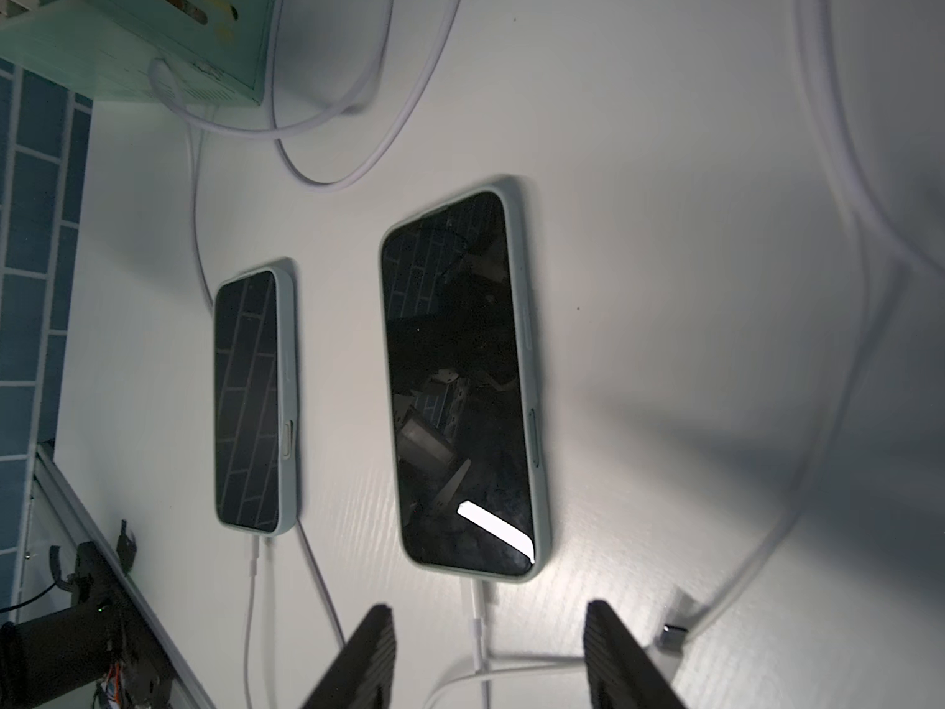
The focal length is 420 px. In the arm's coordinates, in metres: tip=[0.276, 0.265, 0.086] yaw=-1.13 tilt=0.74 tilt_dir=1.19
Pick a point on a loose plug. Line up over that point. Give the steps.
Loose plug: pixel (673, 635)
Going straight down, the gripper lands at: (582, 530)
Gap right in the picture ≈ 0.031 m
Gap up in the picture ≈ -0.027 m
Picture right, in the arm's axes = (cos(yaw), sin(yaw)) = (cos(-1.13), sin(-1.13)) = (0.427, -0.904)
Picture up, in the arm's axes = (-sin(yaw), cos(yaw)) = (0.904, 0.427)
Move = gap right × picture right + gap up × picture up = 0.031 × (0.427, -0.904) + (-0.027) × (0.904, 0.427) = (-0.011, -0.040) m
Target = tip + move = (0.276, 0.265) + (-0.011, -0.040) = (0.265, 0.225) m
Distance to move = √((-0.011)² + (-0.040)²) = 0.041 m
Lined up to begin with (within 0.02 m)? 0.041 ≥ 0.02, so no
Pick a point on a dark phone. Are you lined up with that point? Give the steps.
Dark phone: pixel (457, 380)
Going straight down, the gripper lands at: (582, 530)
Gap right in the picture ≈ -0.051 m
Gap up in the picture ≈ 0.053 m
Picture right, in the arm's axes = (cos(yaw), sin(yaw)) = (cos(-1.13), sin(-1.13)) = (0.427, -0.904)
Picture up, in the arm's axes = (-sin(yaw), cos(yaw)) = (0.904, 0.427)
Move = gap right × picture right + gap up × picture up = -0.051 × (0.427, -0.904) + 0.053 × (0.904, 0.427) = (0.026, 0.069) m
Target = tip + move = (0.276, 0.265) + (0.026, 0.069) = (0.302, 0.334) m
Distance to move = √(0.026² + 0.069²) = 0.074 m
Lined up (within 0.02 m)? 0.074 ≥ 0.02, so no
